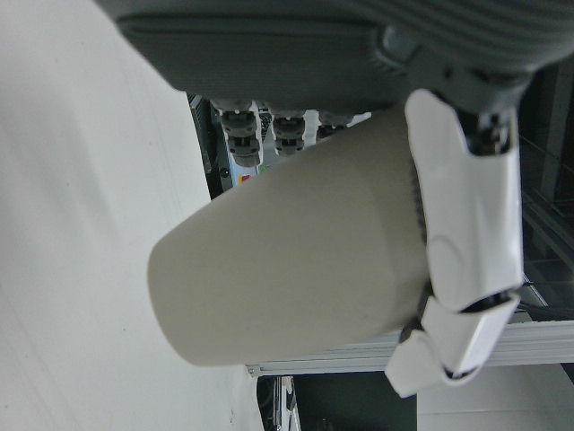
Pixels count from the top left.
Q: Need depth of the spot at pixel (182,156) from the camera. I need it in meters. Return JSON.
A: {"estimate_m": 0.506}
Q: How far off is the spot at pixel (440,337) from whoever took this picture? I need it in meters. Return JSON.
A: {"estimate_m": 0.095}
Q: Guess how far the spot at pixel (232,322) is from the lens. I need it in meters. Return JSON.
A: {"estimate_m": 0.123}
Q: how far is the spot at pixel (10,261) from the spot at pixel (301,162) in real life
I need it in meters. Return JSON.
A: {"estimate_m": 0.204}
Q: Need to know the nearer one: the spot at pixel (10,261) or the spot at pixel (301,162). Return JSON.
A: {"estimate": "spot at pixel (301,162)"}
Q: dist the spot at pixel (140,127) to the spot at pixel (232,322)? I need it in meters. Return JSON.
A: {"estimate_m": 0.331}
Q: distance from camera to the spot at pixel (140,127)? I need it in meters. Return JSON.
A: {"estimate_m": 0.404}
Q: Camera-to-spot at pixel (475,312) range? I need it in meters. Return JSON.
A: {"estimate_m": 0.086}
